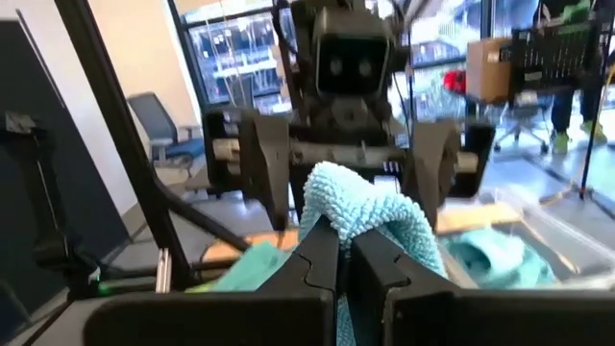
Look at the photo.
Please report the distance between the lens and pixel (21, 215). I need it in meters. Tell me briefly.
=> About 1.92 m from the camera.
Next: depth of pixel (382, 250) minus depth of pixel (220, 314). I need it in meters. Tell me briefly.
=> Approximately 0.04 m.
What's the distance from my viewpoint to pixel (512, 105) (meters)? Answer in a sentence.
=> That's 2.05 m.
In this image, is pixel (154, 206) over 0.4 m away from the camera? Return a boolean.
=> true
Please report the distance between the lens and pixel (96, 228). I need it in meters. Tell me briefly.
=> 2.41 m.
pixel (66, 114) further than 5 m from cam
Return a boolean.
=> false
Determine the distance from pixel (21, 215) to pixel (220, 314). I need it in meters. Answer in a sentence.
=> They're about 2.63 m apart.
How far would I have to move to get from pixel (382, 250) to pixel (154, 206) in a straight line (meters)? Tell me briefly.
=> Straight line: 0.63 m.
